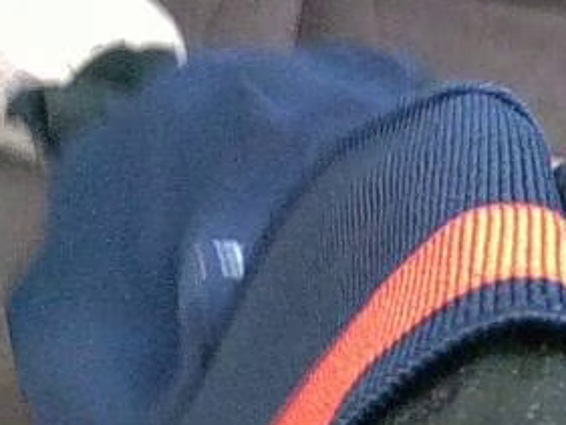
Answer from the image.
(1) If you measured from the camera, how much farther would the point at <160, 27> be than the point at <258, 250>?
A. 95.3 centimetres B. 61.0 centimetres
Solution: A.
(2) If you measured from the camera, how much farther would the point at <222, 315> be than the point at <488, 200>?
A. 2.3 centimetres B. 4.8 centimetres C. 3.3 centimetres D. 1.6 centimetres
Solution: B.
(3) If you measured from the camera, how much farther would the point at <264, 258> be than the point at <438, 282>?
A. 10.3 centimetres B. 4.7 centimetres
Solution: B.
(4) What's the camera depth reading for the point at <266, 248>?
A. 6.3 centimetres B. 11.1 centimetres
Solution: B.
